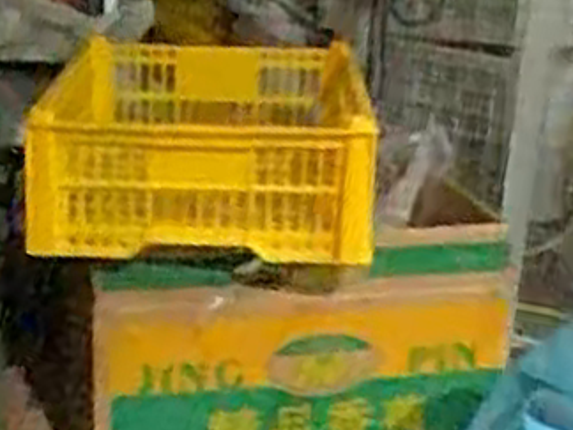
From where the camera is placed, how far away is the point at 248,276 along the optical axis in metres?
1.30

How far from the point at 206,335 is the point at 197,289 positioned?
0.05 metres

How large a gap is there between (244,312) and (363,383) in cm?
14.0

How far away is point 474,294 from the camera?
1.33 meters

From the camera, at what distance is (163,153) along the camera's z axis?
1206 millimetres

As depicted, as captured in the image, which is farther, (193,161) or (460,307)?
(460,307)

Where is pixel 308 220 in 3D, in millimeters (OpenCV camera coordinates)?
(20, 5, 1211)

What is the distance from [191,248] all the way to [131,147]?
0.401 feet

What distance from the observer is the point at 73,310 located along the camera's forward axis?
1.31m

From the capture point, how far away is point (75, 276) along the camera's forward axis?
4.223 feet

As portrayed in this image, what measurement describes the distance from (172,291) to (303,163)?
0.20 m

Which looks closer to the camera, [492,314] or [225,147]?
[225,147]

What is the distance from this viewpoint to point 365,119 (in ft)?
3.89

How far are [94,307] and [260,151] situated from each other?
23.9cm

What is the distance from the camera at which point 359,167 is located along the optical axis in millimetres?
1190

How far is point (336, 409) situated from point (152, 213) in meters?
0.29

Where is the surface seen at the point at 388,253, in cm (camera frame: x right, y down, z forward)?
(10.0, 3.8, 130.9)

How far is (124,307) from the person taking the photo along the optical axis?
1294 millimetres

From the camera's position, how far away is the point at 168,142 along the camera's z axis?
3.984 feet

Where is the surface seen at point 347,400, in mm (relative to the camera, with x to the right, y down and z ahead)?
(61, 187, 1348)
